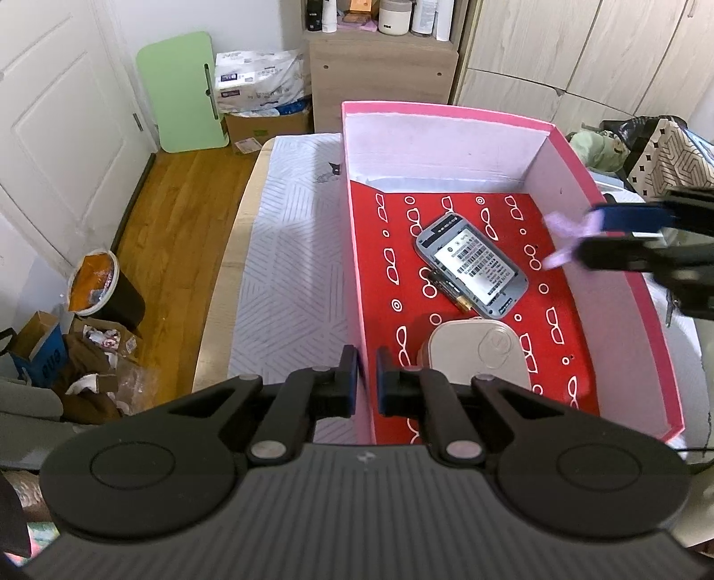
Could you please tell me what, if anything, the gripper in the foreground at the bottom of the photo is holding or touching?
It does not appear to be holding anything, though its fingers are right by the near edge of the pink-rimmed box.
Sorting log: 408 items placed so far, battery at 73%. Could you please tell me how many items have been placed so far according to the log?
408 items
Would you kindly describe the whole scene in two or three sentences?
A gripper is positioned over an open box with pink edges, which stands on a table and holds a hard drive, a rounded silver-white item and a small stick-like object on a patterned lining. Another dark device reaches in from the right with a blurry pale purple item at its tip. Behind the table are a wooden floor, a white door, a green board, cabinets and some stored household items.
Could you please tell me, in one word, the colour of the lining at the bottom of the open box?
Red
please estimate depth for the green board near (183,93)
1160 millimetres
